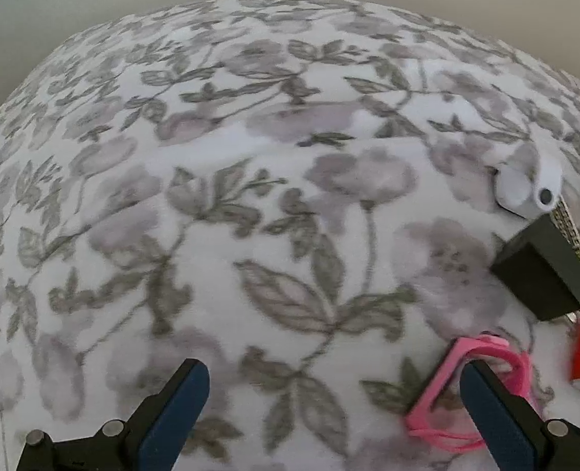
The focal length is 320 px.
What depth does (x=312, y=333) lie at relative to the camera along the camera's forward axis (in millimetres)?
148

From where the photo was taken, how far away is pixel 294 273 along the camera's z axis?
0.16 meters

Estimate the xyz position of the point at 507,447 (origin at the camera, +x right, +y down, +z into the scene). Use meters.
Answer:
(0.060, 0.059, 0.057)

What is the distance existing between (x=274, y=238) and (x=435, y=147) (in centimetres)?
13.0

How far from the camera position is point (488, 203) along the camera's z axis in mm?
178

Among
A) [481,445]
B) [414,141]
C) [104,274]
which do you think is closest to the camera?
[481,445]

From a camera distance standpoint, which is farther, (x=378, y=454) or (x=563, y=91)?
(x=563, y=91)

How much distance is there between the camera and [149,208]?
0.621 ft

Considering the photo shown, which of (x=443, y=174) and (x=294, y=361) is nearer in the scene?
(x=294, y=361)

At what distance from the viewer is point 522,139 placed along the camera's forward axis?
20.7 cm

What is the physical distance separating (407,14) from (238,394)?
1.479ft

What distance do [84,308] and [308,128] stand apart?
0.619ft

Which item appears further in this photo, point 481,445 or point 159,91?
point 159,91

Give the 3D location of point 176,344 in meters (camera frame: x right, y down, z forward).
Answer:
(-0.060, 0.054, 0.148)

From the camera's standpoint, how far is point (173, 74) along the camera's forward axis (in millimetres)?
270

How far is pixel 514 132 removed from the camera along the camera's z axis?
0.690 feet

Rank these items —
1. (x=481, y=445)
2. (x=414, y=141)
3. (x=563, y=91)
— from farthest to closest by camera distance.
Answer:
1. (x=563, y=91)
2. (x=414, y=141)
3. (x=481, y=445)

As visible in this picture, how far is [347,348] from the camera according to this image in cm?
14.3

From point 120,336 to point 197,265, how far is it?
6.1 centimetres

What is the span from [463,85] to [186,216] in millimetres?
263

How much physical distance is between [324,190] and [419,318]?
0.302 feet

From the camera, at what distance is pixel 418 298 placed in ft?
0.50

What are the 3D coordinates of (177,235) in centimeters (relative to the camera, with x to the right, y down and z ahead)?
(-6.7, -0.1, 17.8)
